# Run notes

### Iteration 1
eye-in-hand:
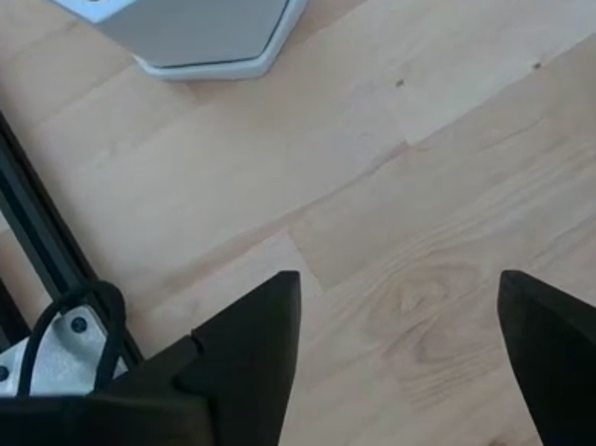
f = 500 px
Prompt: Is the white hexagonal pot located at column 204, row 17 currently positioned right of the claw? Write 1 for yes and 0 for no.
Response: 0

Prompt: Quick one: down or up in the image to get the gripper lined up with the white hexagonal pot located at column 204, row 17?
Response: Up.

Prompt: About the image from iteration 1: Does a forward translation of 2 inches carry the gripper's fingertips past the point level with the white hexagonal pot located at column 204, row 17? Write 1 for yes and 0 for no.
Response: 0


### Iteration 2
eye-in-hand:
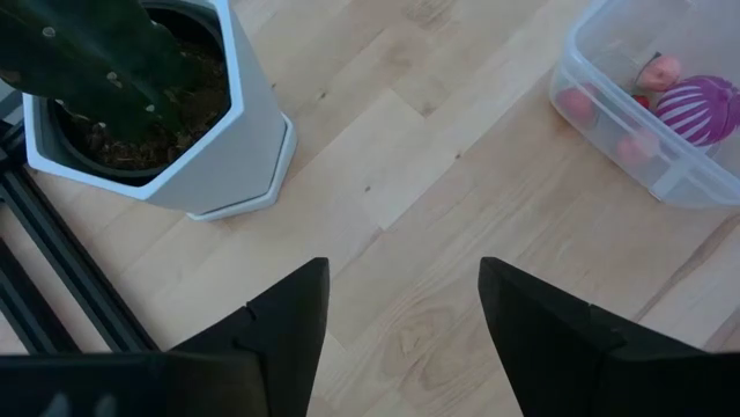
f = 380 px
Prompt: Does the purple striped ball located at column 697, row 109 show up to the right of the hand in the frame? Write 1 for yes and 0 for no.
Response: 1

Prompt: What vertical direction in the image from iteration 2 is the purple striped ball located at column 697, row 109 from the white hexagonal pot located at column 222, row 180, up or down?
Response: Up.

